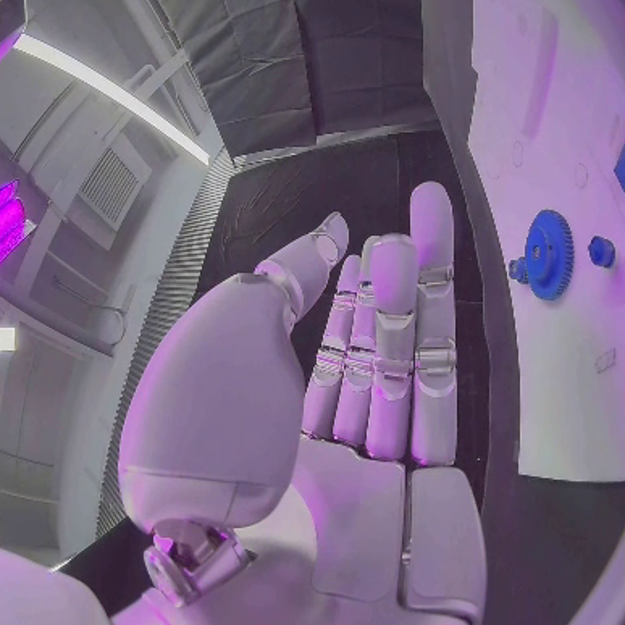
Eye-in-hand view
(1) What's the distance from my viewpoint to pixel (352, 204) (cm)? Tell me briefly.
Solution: It's 94.1 cm away.
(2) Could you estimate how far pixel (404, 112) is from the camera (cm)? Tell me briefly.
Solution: Looks like 95.0 cm.
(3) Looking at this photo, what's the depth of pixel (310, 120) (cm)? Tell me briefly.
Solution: Pixel (310, 120) sits about 108.8 cm away.
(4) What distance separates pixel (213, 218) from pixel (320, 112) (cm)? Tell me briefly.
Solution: Estimated: 84.7 cm.
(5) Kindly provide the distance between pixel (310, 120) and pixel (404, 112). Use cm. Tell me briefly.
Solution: roughly 52.3 cm
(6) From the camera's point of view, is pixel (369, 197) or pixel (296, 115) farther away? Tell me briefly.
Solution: Looks like pixel (296, 115).
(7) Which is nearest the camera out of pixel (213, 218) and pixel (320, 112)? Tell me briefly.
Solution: It's pixel (320, 112).
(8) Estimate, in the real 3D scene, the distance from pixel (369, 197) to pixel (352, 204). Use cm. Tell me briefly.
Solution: 7.7 cm or so.
